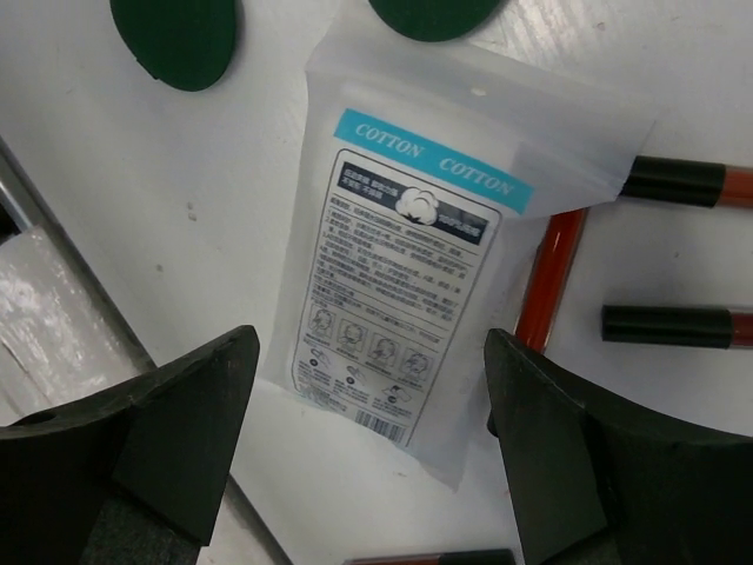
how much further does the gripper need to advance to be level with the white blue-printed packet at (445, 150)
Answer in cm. 3.3 cm ahead.
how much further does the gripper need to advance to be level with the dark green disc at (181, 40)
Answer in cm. 10.4 cm ahead.
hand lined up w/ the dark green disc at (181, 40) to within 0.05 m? no
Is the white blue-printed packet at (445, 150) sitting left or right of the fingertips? The white blue-printed packet at (445, 150)? right.
